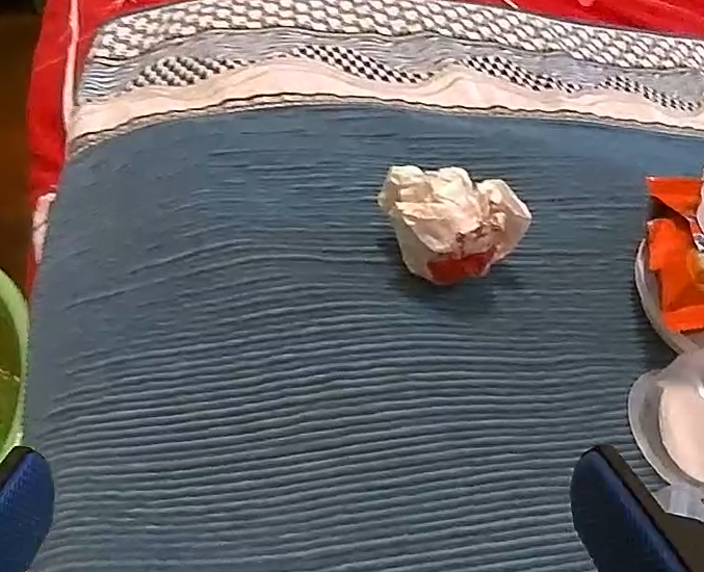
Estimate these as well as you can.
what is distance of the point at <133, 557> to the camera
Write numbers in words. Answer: Twenty centimetres.
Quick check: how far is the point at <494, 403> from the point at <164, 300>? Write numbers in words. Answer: Fifteen centimetres.
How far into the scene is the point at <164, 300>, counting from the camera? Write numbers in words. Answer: Twenty-nine centimetres.
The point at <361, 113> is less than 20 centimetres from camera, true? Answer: Nope.
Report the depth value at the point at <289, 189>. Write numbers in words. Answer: Thirty-three centimetres.
